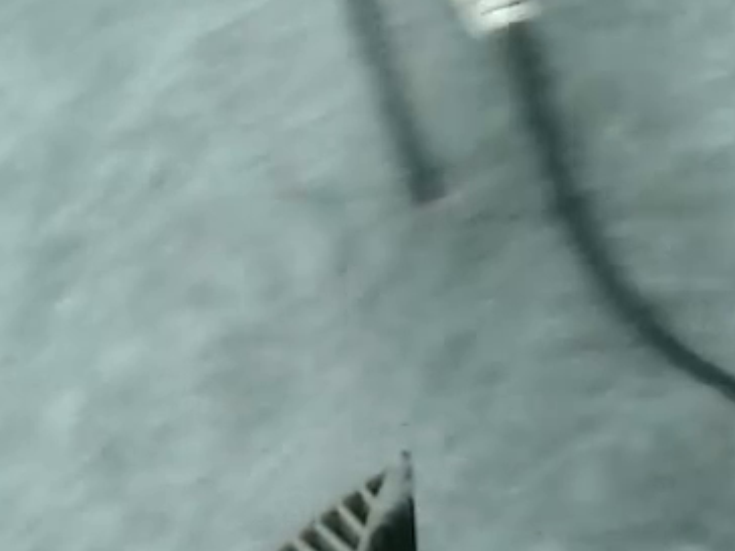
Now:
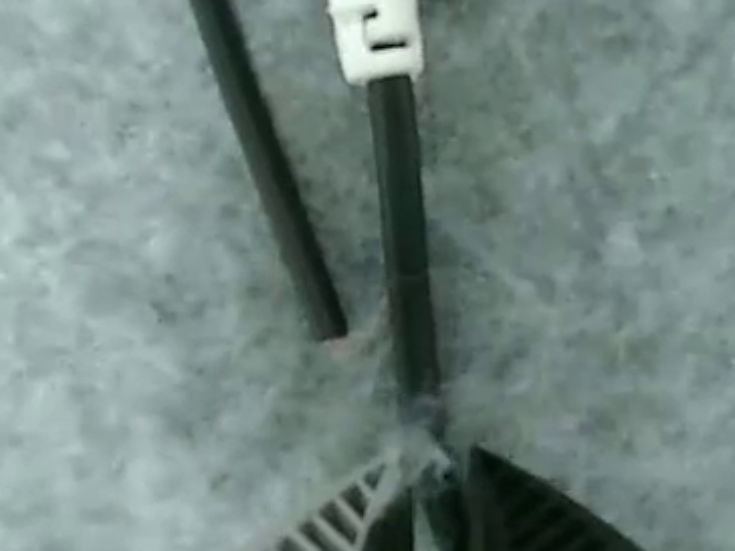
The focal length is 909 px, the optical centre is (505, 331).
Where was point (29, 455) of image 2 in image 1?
[255, 288]
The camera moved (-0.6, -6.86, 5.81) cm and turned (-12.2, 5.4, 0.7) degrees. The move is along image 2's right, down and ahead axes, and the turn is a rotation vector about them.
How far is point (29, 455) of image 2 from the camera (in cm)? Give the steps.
Same point in image 1: (255, 288)
Lens distortion: small
With the camera's turn undone = (255, 288) rotated by (12.2, -5.4, -0.7) degrees = (148, 88)
Disparity in y = 88 − 455 = -367 px
Pixels from centre = 88 − 331 = -243 px
Depth = (focal length × move down − pixels from centre × move ahead) ÷ disparity = (909 × (-6.86) − (-243) × 5.81) ÷ (-367) = (-6235.74 − (-1411.83)) ÷ (-367) = -4823.91 ÷ (-367) = 13.1 cm
